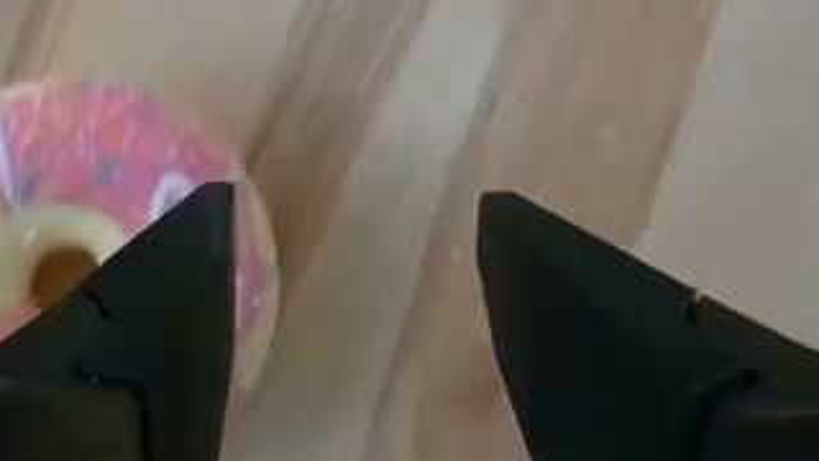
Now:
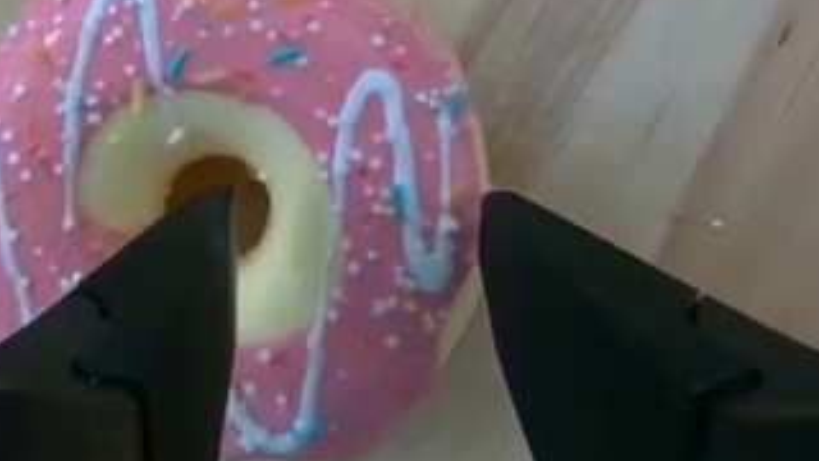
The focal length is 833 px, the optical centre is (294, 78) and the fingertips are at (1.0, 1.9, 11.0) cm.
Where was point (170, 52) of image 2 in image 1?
[19, 177]
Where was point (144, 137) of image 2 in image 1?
[6, 242]
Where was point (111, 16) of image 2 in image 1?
out of view
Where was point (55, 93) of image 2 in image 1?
out of view
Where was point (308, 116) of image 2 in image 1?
[128, 214]
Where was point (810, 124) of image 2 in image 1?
[514, 172]
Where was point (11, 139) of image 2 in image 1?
out of view
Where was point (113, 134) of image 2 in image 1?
out of view
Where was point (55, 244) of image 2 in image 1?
out of view
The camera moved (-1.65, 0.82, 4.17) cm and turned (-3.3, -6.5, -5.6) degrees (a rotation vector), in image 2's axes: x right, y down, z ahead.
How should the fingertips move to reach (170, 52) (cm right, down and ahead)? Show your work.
Match in image 1: (19, 177)
Lens distortion: small
With the camera's turn undone = (19, 177) rotated by (3.3, 6.5, 5.6) degrees = (116, 105)
Parallax in x = 116 - 170 = -54 px
Pixels from centre = 116 - 294 = -178 px
Depth = (focal length * move right - pixels from centre * move ahead) / parallax = (833 * (-1.65) - (-178) * 4.17) / (-54) = (-1374.45 - (-742.26)) / (-54) = -632.19 / (-54) = 11.7 cm
Right of the camera = (x - centre x) * depth / focal length = (170 - 294) * 11.7 / 833 = -1.7 cm
Down from the camera = (y - centre y) * depth / focal length = (52 - 78) * 11.7 / 833 = -0.4 cm
Offset = (right, down, depth) - fingertips = (-1.7, -0.4, 11.7) - (1.0, 1.9, 11.0) = (-2.7, -2.3, 0.7) cm
Between the fingers? no
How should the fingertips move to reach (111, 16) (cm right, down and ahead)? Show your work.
Match in image 1: out of view, so can't triangulate
Estimated depth ~ 11.1 cm
Right of the camera = (x - centre x) * depth / focal length = (111 - 294) * 11.1 / 833 = -2.4 cm
Down from the camera = (y - centre y) * depth / focal length = (16 - 78) * 11.1 / 833 = -0.8 cm
Offset = (right, down, depth) - fingertips = (-2.4, -0.8, 11.1) - (1.0, 1.9, 11.0) = (-3.4, -2.7, 0.1) cm
Between the fingers? no
